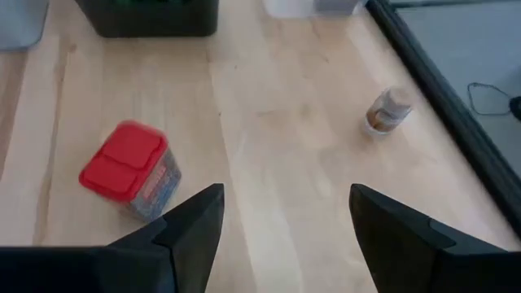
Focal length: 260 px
(1) I'd like to know the width of the jar.
Solution: about 1.6 inches
(2) Determine the length of the jar.
Solution: about 2.4 inches
(3) Looking at this photo, is the jar or the red tin farther from where the picture was taken?
Solution: the jar
